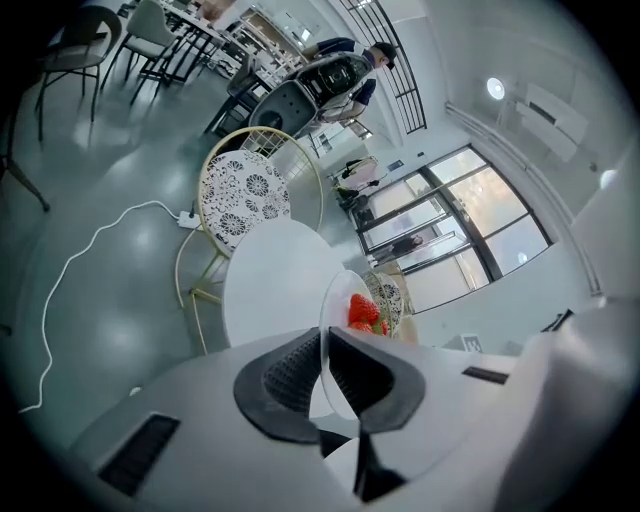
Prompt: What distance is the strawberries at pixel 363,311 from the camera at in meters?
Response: 0.14 m

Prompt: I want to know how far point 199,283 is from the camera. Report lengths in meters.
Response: 0.66 m

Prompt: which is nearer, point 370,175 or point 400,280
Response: point 400,280

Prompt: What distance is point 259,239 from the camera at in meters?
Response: 0.28 m

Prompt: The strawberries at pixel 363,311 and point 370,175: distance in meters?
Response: 4.64 m

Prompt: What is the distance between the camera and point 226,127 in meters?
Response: 1.16 m

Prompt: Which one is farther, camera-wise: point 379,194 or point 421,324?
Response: point 379,194

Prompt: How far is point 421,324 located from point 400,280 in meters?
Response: 1.25 m

